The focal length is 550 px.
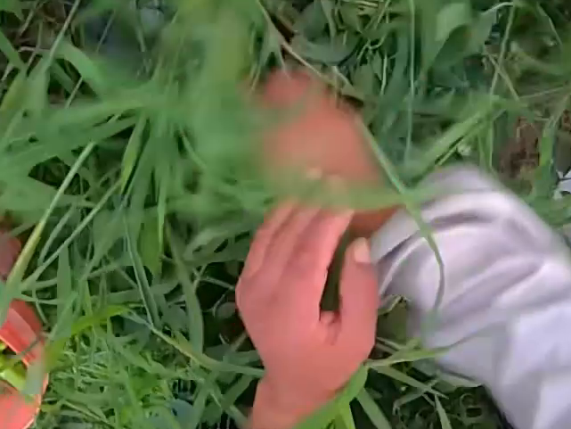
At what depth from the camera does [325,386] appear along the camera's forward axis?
1.085 ft

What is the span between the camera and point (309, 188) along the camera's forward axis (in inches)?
12.78

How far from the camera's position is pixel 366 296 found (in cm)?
31.6

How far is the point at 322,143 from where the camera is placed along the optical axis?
0.399 meters

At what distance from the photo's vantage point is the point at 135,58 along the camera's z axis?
40.1 centimetres

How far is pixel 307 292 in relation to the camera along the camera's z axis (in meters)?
0.293

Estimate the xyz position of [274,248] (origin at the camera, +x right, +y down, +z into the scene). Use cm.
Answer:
(-0.6, 1.9, 31.2)

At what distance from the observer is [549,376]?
26.7cm

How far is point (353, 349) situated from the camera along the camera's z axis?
1.055 ft

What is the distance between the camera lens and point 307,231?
0.300m
